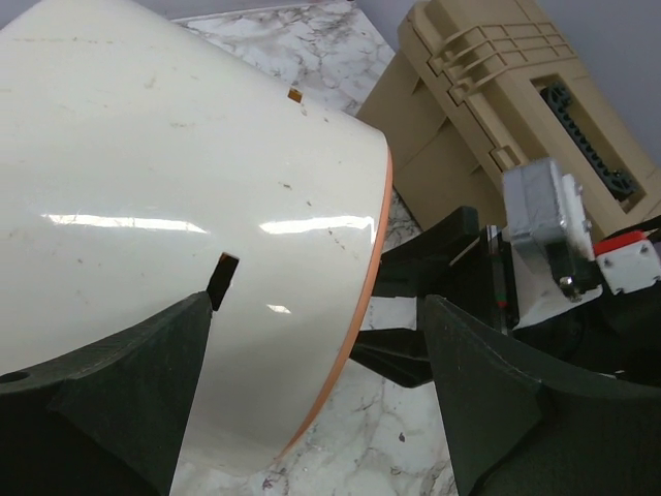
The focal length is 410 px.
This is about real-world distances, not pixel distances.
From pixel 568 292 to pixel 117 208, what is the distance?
0.187 meters

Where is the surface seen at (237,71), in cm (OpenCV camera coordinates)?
(-4.7, -8.8, 19.6)

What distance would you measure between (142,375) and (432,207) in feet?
1.565

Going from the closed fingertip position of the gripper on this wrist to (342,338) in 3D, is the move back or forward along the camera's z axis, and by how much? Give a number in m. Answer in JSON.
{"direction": "forward", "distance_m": 0.021}

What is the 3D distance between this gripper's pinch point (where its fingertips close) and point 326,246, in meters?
0.031

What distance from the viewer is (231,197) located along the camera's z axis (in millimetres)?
160

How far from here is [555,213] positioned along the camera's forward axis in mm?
166

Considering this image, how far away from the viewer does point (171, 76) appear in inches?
6.75

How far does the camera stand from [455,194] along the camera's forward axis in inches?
19.39

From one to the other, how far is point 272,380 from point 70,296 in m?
0.079

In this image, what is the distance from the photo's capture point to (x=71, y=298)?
13.5 cm

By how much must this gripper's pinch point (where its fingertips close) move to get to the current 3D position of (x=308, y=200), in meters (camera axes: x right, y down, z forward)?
(-0.004, -0.041, 0.025)

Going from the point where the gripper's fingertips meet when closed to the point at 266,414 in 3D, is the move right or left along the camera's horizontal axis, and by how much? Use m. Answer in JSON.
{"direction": "left", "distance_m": 0.021}

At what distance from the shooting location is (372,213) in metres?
0.186

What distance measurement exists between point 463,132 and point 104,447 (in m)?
0.427

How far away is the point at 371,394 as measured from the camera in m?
0.435

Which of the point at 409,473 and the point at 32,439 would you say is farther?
the point at 409,473

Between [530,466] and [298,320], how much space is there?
10.5 centimetres

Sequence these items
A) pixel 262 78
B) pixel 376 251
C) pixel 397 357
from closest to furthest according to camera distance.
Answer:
pixel 376 251 → pixel 262 78 → pixel 397 357

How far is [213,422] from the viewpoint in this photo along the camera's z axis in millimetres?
164

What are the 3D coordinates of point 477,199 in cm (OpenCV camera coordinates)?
(16.7, -6.2, 47.1)

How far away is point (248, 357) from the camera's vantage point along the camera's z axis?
0.157 m

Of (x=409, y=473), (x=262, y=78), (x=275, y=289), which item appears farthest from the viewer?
(x=409, y=473)

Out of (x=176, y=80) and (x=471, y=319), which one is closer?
(x=471, y=319)

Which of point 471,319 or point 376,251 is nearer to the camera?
point 471,319

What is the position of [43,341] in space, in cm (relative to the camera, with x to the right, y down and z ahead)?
(-9.7, 3.0, 13.3)

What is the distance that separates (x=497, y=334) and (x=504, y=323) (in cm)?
12.0
